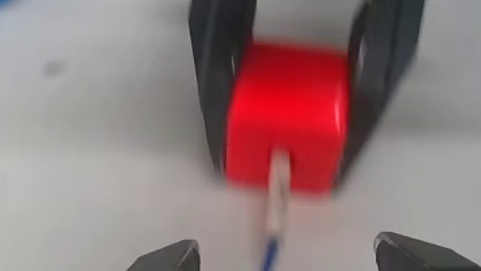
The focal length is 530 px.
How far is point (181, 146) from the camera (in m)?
0.162
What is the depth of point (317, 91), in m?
0.138
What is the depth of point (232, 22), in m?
0.140
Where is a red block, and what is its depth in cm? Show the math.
Position in the image: (290, 99)
Opposite edges: (229, 110), (347, 124)
Size in pixels = sqrt((347 - 229)^2 + (124 - 110)^2) = 119 px
Real size: about 3.0 cm
Depth = focal length * real size / size in pixels = 530 * 3.0 / 119 = 13.4 cm
